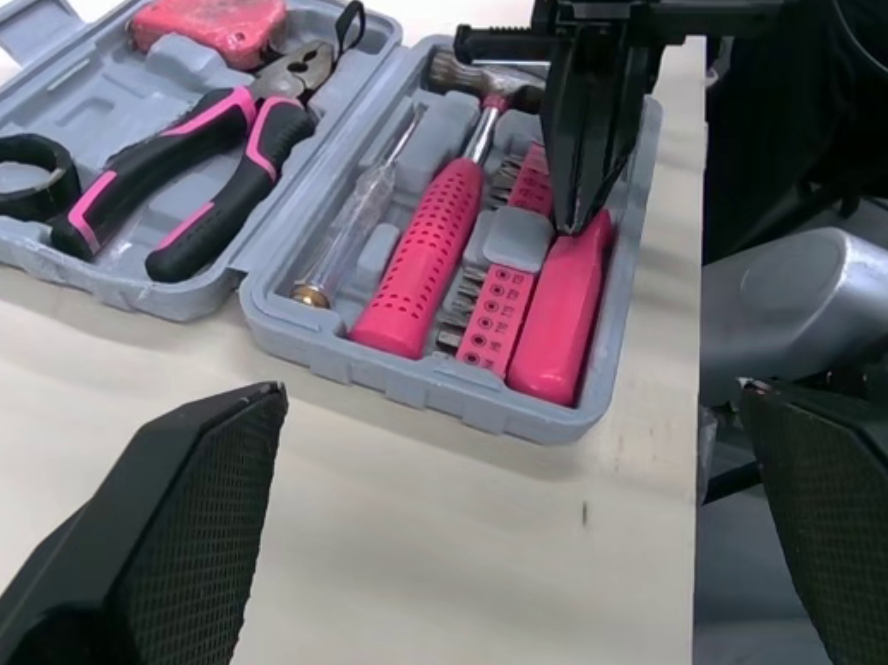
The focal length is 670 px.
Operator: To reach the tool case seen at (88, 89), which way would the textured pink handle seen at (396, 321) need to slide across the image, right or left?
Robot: Left
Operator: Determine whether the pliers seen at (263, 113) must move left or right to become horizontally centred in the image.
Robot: Right
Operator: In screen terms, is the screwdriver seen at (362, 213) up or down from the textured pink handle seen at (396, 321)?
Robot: Up
